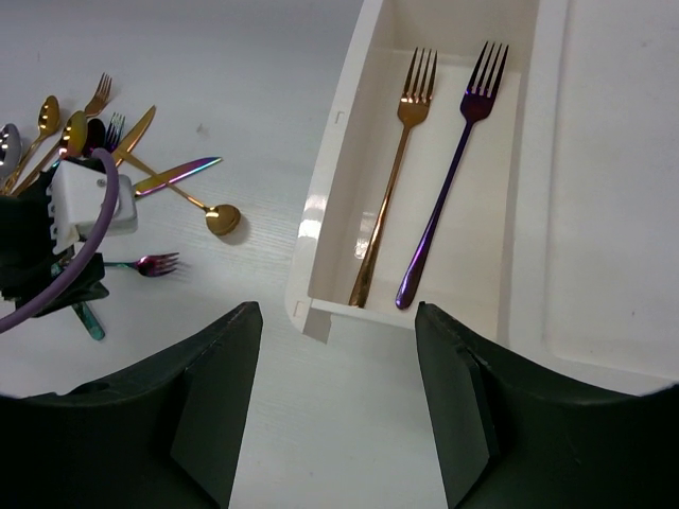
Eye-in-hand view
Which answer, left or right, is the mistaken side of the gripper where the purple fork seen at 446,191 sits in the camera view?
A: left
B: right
A
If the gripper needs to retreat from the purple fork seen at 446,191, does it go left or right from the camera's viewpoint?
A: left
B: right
A
